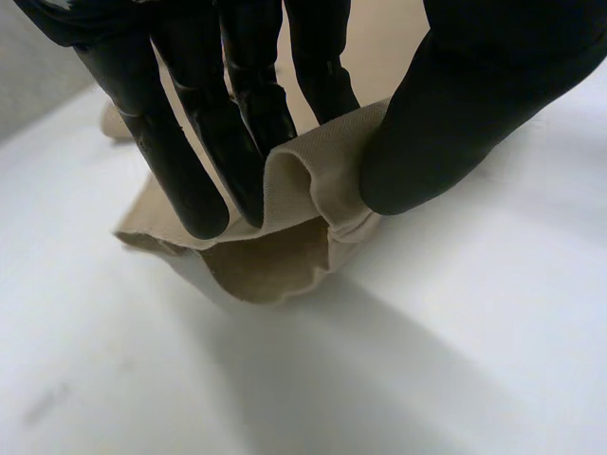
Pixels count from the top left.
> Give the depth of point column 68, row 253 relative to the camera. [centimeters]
Its depth is about 31.1 cm.
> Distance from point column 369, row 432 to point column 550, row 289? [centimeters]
Best guess: 10.5 cm.
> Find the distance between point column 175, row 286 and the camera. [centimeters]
Approximately 24.0 cm.
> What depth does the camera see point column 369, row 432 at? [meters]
Roughly 0.152 m from the viewpoint.
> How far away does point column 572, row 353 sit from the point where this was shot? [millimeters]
Looks like 152 mm.
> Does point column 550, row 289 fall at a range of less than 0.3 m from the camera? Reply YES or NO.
YES
